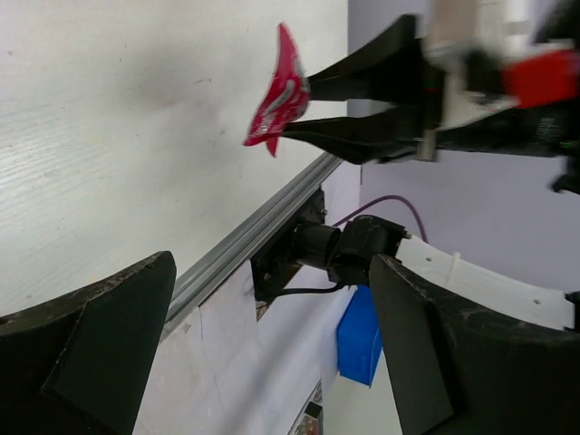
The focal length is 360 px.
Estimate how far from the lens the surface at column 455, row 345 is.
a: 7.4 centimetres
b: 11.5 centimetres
a
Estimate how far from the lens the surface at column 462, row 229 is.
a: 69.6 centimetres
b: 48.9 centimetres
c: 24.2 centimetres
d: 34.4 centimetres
a
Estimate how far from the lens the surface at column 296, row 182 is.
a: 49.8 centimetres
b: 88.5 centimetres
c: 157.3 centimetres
a
